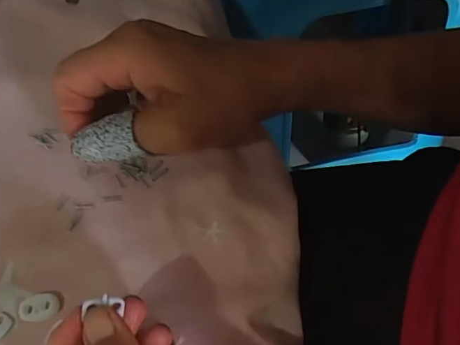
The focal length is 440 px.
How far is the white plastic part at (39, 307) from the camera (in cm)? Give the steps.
Edges: (17, 311), (61, 304)
Actual size ≈ 2.6 cm
Apparent size = √((61 - 17)² + (311 - 304)²) = 45 px
Distance from the camera = focal length · actual size / apparent size = 440 · 2.6 / 45 = 25.4 cm
